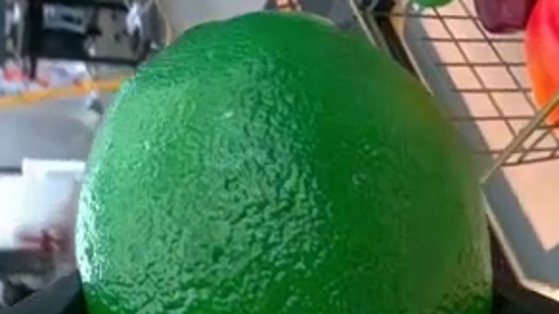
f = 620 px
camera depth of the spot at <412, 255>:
0.081 m.
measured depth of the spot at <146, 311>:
0.082 m.
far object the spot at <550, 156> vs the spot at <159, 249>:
The spot at <550, 156>.
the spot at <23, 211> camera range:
4.612 m.
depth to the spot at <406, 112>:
0.088 m.
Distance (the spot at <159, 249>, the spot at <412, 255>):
0.033 m.
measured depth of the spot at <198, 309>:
0.079 m.
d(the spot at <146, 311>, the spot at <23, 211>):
4.948 m.
